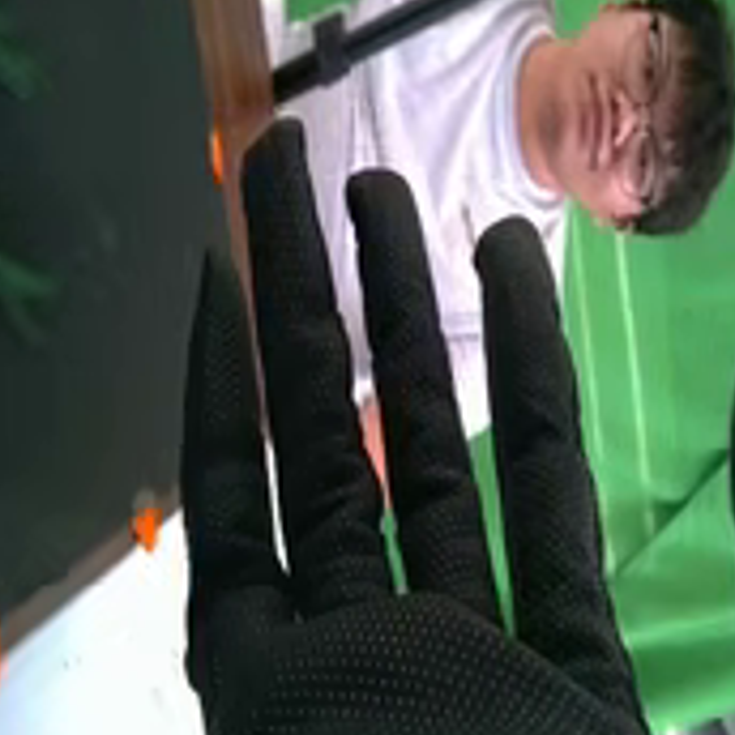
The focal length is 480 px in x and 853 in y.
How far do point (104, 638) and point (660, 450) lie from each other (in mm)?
1538

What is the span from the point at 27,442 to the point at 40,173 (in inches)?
2.62

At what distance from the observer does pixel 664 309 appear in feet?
4.55

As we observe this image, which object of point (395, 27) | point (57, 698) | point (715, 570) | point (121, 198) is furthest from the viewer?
point (715, 570)

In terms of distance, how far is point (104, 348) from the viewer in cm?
24.4

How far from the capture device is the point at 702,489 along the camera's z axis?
4.442ft

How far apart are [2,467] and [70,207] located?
0.08 meters

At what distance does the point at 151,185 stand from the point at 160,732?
0.17 meters

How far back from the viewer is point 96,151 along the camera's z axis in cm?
25.3

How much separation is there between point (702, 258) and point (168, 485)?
1.58 m

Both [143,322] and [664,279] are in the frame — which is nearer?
[143,322]

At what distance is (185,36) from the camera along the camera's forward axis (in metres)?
0.35

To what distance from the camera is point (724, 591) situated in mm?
1339

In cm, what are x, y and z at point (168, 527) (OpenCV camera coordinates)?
(-10.7, 4.9, 27.2)

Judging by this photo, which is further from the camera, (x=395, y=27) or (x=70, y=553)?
(x=395, y=27)

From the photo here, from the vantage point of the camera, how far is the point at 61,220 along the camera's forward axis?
0.751 feet

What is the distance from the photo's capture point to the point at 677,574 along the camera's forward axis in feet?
4.50

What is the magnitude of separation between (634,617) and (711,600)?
0.23 meters

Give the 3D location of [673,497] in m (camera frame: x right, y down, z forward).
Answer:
(0.929, 0.223, 1.374)

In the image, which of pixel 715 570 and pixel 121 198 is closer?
pixel 121 198

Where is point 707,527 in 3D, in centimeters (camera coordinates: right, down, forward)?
(102.4, 27.2, 135.0)

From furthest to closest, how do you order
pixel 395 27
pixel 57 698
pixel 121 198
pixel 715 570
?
1. pixel 715 570
2. pixel 395 27
3. pixel 121 198
4. pixel 57 698

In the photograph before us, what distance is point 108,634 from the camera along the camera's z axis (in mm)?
226
